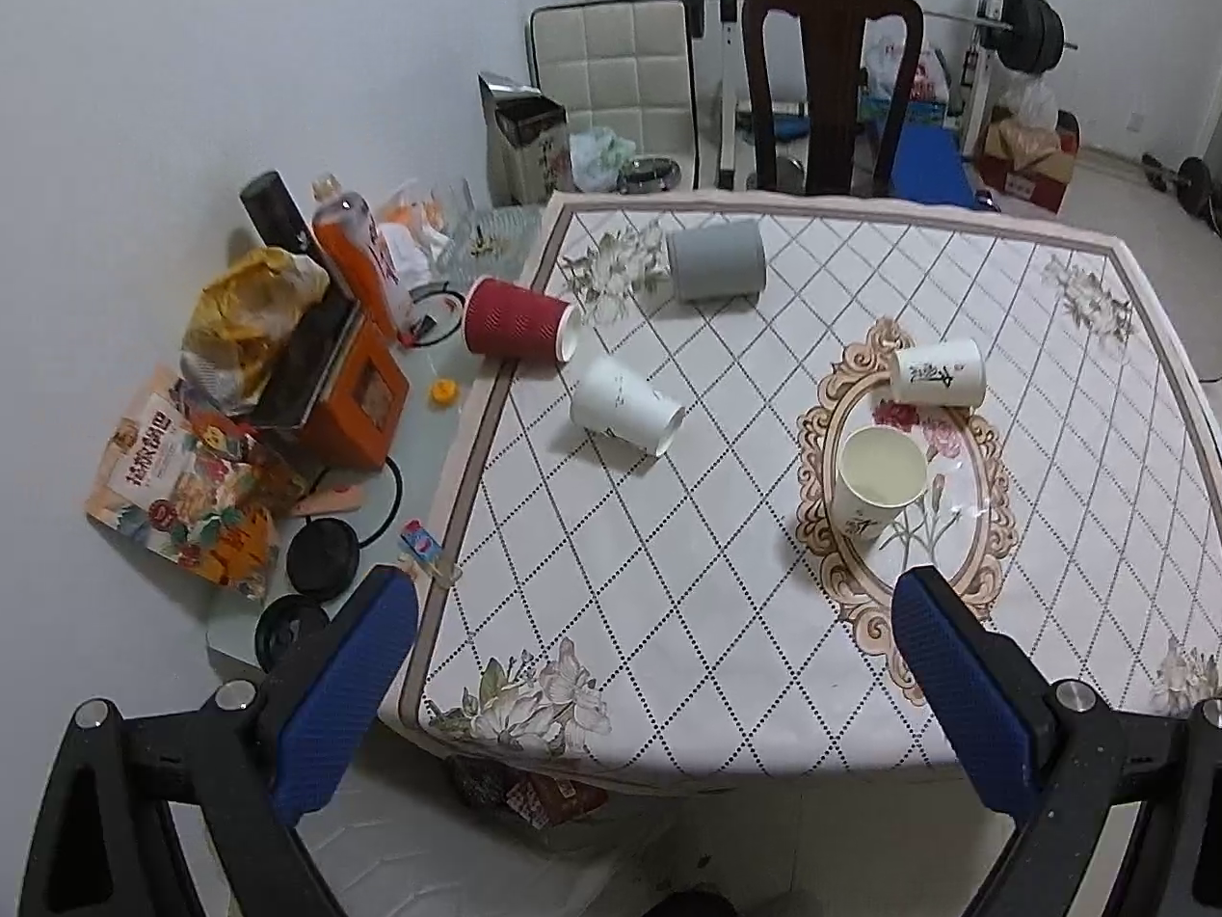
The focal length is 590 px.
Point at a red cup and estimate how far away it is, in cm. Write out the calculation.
Pixel: (510, 321)
Endpoints: (517, 358), (527, 288)
Size in pixels = sqrt((527 - 517)^2 + (358 - 288)^2) = 71 px
Actual size ≈ 7.4 cm
Depth = focal length * actual size / size in pixels = 590 * 7.4 / 71 = 61.5 cm
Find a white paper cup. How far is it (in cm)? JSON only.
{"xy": [879, 473], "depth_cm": 43.7}
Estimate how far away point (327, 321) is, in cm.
54.8
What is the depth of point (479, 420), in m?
0.606
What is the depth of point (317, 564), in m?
0.500
